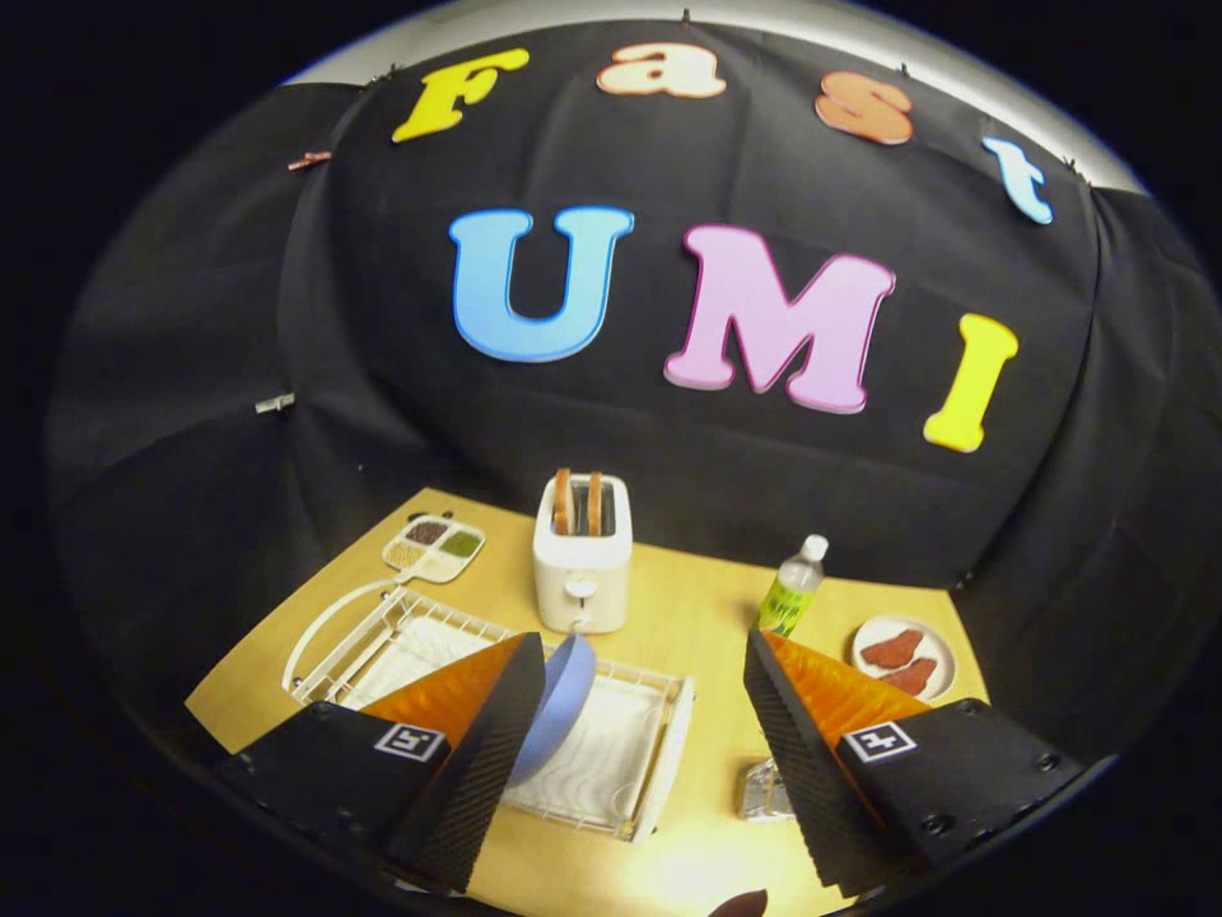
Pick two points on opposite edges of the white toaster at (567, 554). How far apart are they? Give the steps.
Physical span ≈ 11.4 cm
Opposite edges: (533, 554), (630, 554)
Span in pixels = 630 − 533 = 97 px
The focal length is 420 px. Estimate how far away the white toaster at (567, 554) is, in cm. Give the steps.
Distance = focal length × physical span ÷ span in pixels = 420 × 11.4 ÷ 97 = 49.4 cm
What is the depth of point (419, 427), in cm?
79.1
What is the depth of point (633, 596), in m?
0.625
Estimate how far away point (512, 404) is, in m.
0.729
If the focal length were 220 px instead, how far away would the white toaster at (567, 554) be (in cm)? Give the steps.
Distance = focal length × physical span ÷ span in pixels = 220 × 11.4 ÷ 97 = 25.9 cm
